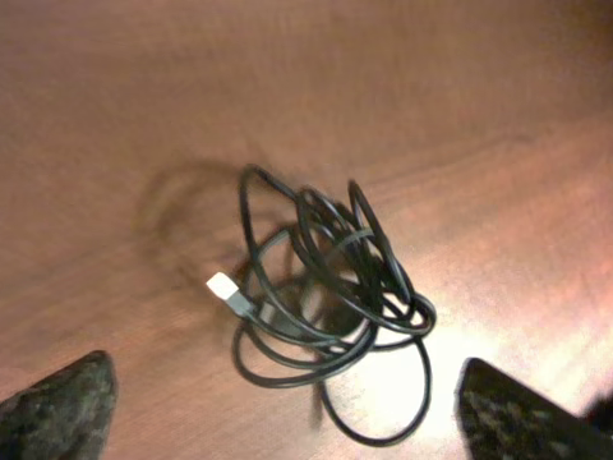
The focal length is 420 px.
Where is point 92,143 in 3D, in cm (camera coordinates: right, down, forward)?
(-14.3, -5.7, 27.1)

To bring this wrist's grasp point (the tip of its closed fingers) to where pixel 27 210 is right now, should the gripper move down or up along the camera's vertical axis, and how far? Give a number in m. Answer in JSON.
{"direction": "up", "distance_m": 0.046}

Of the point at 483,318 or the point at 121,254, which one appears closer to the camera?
the point at 121,254

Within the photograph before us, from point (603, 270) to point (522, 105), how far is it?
235 millimetres

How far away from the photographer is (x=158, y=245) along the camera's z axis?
0.920 ft

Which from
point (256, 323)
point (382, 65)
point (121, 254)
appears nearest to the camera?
point (121, 254)

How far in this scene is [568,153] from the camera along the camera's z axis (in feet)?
1.790

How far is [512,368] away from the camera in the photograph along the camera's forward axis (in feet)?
1.398

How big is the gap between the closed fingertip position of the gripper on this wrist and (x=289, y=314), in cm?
18.4

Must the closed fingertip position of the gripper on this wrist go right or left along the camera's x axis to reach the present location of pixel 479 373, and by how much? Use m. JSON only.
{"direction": "right", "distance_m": 0.041}

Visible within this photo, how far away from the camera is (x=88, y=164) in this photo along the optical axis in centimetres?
26.8

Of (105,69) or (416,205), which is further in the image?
(416,205)

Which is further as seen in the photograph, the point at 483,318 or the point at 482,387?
the point at 483,318

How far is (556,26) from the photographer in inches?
23.11

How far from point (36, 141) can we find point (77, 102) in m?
0.037

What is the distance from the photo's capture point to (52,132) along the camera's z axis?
0.261 metres

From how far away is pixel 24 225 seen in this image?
245 mm

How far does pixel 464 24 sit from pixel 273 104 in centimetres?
28.8

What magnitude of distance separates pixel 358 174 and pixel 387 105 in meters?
0.084

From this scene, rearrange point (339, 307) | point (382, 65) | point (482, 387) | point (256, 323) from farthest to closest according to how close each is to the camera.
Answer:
point (382, 65)
point (339, 307)
point (256, 323)
point (482, 387)

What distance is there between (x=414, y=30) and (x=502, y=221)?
0.227m

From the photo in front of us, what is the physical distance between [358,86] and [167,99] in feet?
0.589

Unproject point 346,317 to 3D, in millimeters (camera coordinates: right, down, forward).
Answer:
(33, 72, 342)

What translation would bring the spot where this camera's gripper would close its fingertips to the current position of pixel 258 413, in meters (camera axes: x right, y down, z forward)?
(-0.031, 0.097, 0.198)

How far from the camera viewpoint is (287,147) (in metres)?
0.343

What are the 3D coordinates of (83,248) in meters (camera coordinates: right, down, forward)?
(-0.141, 0.012, 0.258)

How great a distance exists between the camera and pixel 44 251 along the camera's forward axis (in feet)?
0.811
